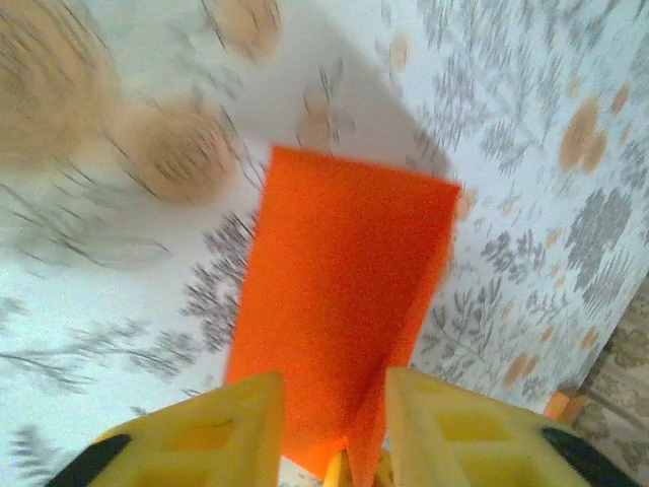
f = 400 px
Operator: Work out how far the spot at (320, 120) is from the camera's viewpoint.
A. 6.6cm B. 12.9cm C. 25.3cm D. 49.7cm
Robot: B
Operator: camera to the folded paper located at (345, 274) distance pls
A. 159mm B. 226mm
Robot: A
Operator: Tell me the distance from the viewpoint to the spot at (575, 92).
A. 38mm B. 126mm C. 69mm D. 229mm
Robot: D
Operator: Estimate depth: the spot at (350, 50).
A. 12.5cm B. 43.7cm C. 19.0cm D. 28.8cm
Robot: A
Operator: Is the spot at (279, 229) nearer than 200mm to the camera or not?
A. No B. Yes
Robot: B
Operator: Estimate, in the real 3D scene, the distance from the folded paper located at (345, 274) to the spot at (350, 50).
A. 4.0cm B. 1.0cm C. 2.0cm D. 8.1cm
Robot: D
